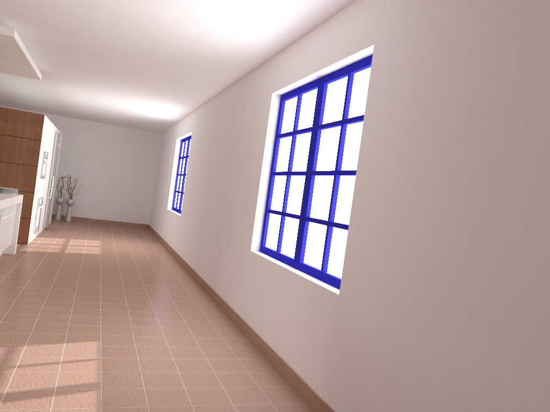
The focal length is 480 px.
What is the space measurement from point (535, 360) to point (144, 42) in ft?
13.6

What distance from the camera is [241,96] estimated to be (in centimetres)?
525

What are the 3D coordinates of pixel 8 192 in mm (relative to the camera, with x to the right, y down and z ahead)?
(-3419, -169, 6106)

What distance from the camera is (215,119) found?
6383 mm

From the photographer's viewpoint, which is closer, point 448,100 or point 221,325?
point 448,100

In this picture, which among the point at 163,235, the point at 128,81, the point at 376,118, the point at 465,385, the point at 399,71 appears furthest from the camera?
the point at 163,235

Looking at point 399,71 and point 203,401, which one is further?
point 203,401

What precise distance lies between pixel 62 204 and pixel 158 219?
8.46 feet

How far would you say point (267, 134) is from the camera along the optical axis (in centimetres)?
429

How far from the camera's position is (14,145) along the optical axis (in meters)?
7.11

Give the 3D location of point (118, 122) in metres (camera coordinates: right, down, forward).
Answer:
(-3.70, -1.97, 11.24)

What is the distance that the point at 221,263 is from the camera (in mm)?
5202

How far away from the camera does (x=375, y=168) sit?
2.51m

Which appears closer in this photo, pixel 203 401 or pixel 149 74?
pixel 203 401

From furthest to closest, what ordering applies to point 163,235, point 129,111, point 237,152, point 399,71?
point 163,235
point 129,111
point 237,152
point 399,71

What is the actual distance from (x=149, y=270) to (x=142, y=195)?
621cm

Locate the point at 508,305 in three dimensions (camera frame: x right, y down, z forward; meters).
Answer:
(0.79, 0.34, 1.62)

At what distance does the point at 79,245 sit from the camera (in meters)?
7.90

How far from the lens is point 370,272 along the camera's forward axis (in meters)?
2.44

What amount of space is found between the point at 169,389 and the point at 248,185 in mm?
2222

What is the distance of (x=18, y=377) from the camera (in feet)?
8.82

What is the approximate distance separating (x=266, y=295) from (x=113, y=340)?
1.19 meters

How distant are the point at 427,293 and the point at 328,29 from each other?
2.07 metres
